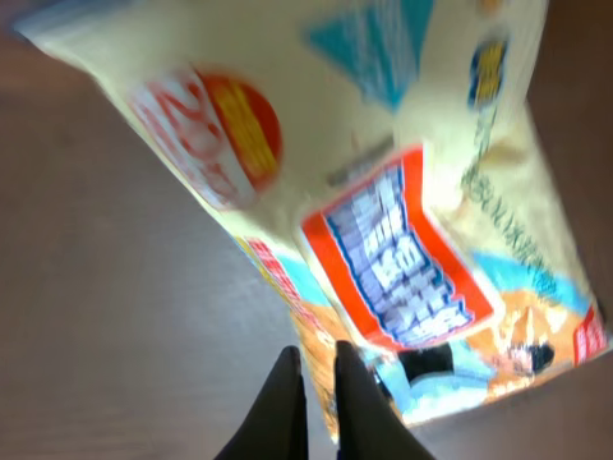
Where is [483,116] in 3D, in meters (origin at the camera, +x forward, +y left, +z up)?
(0.153, -0.066, 0.042)

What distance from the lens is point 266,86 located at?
14.2 cm

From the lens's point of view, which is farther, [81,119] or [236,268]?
[236,268]

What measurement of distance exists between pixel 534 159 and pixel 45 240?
0.206 metres

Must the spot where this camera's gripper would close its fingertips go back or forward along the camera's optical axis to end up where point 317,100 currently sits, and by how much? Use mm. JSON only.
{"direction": "forward", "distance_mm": 49}

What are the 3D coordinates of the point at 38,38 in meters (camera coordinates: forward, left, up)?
(0.148, 0.097, 0.069)

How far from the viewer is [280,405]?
0.068 meters

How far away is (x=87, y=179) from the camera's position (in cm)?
16.7

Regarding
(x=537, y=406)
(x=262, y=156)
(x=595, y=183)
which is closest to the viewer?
(x=262, y=156)

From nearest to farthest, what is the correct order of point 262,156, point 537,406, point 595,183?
1. point 262,156
2. point 595,183
3. point 537,406

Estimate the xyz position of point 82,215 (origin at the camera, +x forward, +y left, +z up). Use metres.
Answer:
(0.172, 0.094, 0.006)

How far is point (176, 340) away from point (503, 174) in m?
0.161

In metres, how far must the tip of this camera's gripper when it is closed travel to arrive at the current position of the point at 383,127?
0.091

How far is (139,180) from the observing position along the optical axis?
167 mm

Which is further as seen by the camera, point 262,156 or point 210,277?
point 210,277

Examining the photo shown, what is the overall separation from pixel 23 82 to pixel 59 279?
8.3 centimetres

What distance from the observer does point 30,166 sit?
16.5 centimetres

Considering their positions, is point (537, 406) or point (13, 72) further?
point (537, 406)

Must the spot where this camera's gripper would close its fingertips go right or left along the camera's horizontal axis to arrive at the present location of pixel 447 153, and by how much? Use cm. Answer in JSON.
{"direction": "right", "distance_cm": 5.2}

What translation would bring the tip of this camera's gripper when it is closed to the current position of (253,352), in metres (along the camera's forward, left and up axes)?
(0.104, 0.025, -0.024)

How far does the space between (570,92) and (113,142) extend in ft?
0.581

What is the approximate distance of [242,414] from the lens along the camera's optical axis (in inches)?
8.40

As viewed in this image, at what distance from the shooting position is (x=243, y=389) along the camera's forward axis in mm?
207

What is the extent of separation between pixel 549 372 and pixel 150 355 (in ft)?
0.634

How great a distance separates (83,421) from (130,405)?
0.028 metres

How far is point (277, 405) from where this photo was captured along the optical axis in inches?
2.66

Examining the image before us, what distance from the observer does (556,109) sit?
0.520 feet
